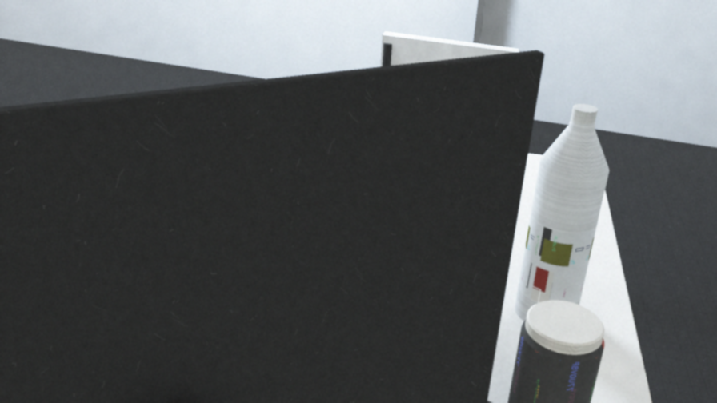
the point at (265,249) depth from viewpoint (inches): 18.3
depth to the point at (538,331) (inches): 31.2
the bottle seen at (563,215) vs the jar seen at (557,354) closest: jar
